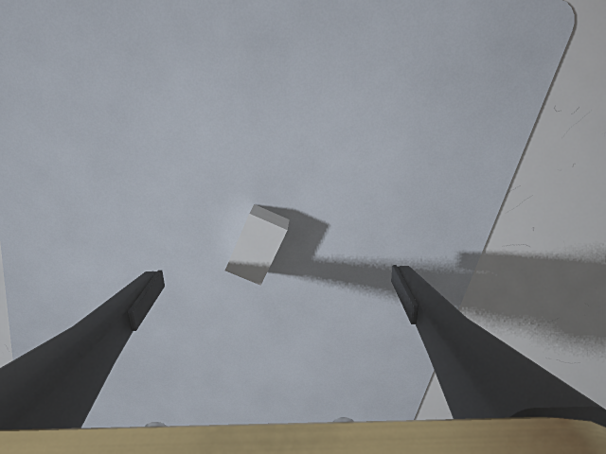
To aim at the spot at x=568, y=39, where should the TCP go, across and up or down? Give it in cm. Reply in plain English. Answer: That's 11.4 centimetres to the right and 9.2 centimetres up.
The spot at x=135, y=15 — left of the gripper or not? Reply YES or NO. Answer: YES
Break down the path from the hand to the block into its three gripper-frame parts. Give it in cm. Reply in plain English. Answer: 0.9 centimetres to the left, 0.8 centimetres up and 1.3 centimetres forward from the fingertips.
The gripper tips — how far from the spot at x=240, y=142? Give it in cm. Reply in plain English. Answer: 6.0 centimetres away.
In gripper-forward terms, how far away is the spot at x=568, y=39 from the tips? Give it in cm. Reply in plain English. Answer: The spot at x=568, y=39 is 2.0 centimetres ahead.
